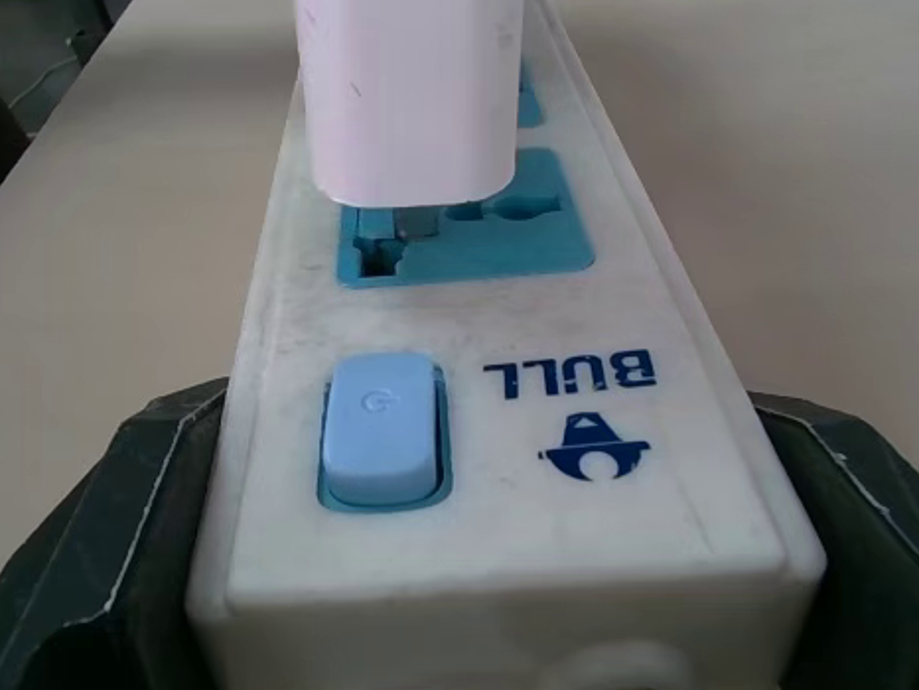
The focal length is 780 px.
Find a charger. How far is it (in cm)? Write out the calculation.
Pixel: (407, 26)
Edges: (296, 34), (521, 34)
Size in the image = 521 - 296 = 225 px
Real size ~ 2.2 cm
Distance = focal length * real size / size in the image = 780 * 2.2 / 225 = 7.6 cm
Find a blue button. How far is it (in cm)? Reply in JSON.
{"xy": [381, 432], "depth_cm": 7.2}
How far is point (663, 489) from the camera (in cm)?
6.8
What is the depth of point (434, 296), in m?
0.09
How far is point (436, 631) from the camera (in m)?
0.07
